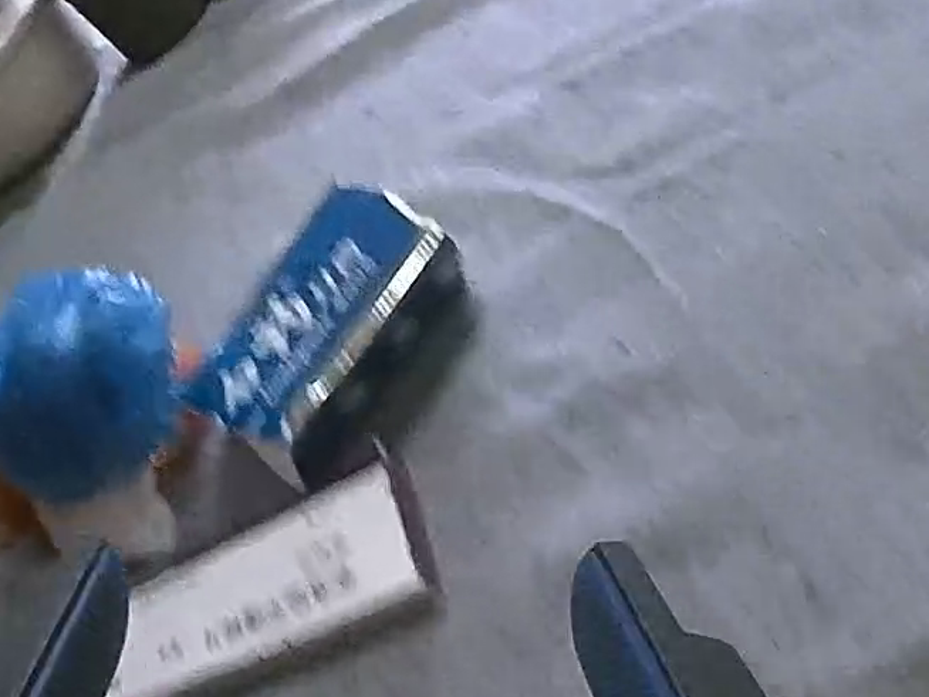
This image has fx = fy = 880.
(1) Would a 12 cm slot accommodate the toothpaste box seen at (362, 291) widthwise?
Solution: Yep.
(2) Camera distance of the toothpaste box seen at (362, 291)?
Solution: 25.0 cm.
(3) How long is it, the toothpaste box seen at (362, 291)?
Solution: 8.1 cm.
